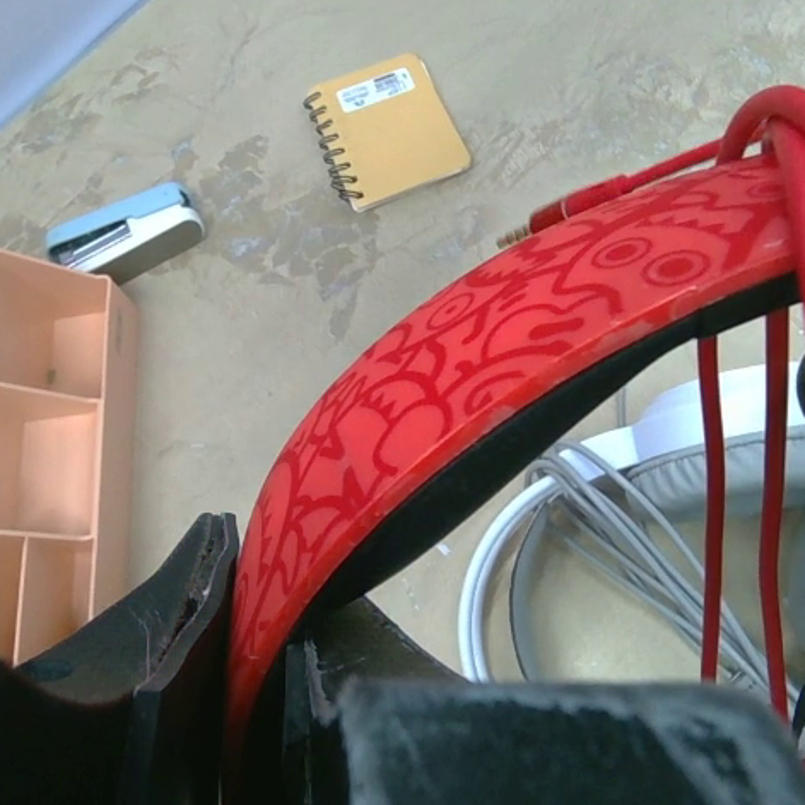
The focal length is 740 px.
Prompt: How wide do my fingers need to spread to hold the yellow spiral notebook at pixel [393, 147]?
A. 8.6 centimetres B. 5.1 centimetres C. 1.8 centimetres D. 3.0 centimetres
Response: A

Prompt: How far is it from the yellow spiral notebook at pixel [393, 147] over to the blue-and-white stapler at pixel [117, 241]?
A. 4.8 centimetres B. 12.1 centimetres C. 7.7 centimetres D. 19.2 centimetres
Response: D

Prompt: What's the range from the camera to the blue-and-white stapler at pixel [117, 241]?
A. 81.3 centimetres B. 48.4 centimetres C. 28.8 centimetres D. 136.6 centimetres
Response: B

